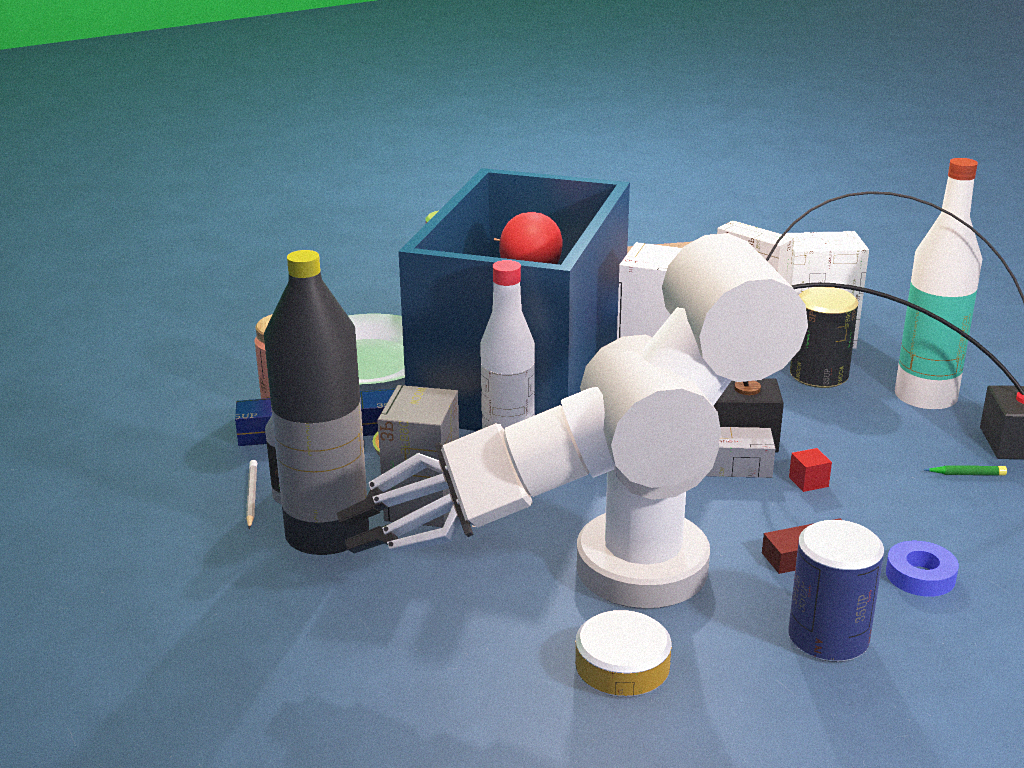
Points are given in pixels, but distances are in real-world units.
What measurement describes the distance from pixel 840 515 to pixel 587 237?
422mm

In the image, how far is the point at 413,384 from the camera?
1555mm

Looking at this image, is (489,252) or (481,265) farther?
(489,252)

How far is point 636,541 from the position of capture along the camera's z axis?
1251 millimetres

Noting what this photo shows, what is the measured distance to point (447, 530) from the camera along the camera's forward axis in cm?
118.5

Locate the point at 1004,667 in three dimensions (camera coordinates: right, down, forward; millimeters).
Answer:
(443, 255, 1179)

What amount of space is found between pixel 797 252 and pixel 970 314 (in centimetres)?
23.3

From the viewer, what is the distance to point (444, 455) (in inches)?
47.45

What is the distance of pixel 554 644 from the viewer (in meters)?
1.211

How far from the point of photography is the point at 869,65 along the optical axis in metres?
3.032

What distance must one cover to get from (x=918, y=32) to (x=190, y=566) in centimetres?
263.6

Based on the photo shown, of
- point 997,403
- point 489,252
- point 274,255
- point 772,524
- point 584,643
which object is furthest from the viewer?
point 274,255

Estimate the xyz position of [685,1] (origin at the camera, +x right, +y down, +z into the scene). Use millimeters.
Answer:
(484, -1067, 3655)

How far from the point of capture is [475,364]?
1516 mm

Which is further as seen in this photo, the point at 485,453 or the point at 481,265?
the point at 481,265

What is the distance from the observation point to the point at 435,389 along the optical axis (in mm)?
1388

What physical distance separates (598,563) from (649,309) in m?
0.388

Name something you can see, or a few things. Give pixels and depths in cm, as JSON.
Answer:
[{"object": "bottle", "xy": [943, 297], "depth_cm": 152.9}]
